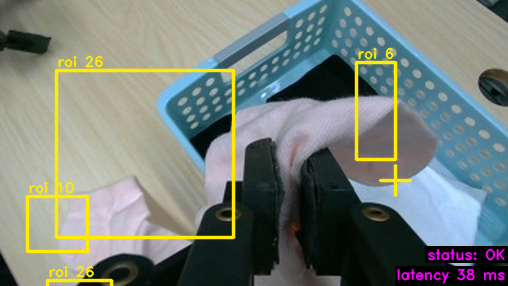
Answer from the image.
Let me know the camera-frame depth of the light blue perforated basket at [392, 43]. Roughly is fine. approx. 28cm
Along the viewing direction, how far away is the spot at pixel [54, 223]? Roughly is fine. approx. 31cm
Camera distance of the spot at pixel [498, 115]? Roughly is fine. approx. 34cm
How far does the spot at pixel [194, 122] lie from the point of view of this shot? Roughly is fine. approx. 31cm
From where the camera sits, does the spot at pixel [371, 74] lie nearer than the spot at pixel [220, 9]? yes
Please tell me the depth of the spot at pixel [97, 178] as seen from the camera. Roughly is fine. approx. 32cm
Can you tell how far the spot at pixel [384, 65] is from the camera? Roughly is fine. approx. 31cm
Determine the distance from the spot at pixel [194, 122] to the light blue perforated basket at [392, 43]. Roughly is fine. approx. 20cm
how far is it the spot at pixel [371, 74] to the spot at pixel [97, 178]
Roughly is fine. approx. 30cm
